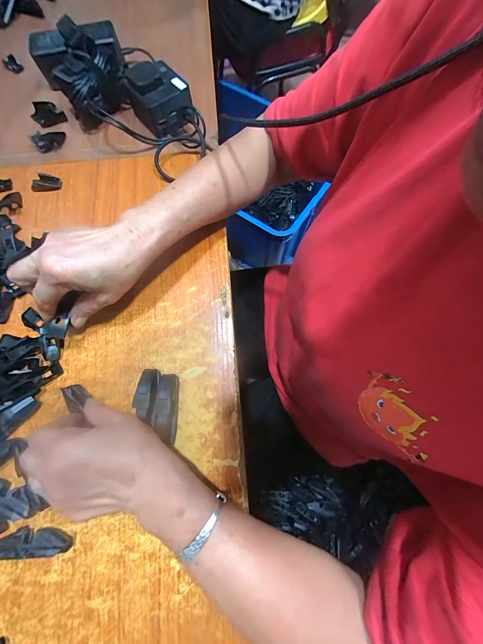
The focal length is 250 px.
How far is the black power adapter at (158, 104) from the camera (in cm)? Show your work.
Endpoints: (158, 60), (158, 138)
Physical size ~ 11.6 cm
Size in pixels = 138 - 60 = 78 px
Distance from the camera = focal length * physical size / size in pixels = 250 * 11.6 / 78 = 37.2 cm
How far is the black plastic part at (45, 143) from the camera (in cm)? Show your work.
Endpoints: (30, 139), (66, 138)
Physical size ~ 5.5 cm
Size in pixels = sqrt((66 - 30)**2 + (139 - 138)**2) = 36 px
Distance from the camera = focal length * physical size / size in pixels = 250 * 5.5 / 36 = 38.2 cm
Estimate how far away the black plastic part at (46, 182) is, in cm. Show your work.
Endpoints: (31, 182), (62, 182)
Physical size ~ 4.4 cm
Size in pixels = 62 - 31 = 31 px
Distance from the camera = focal length * physical size / size in pixels = 250 * 4.4 / 31 = 35.5 cm
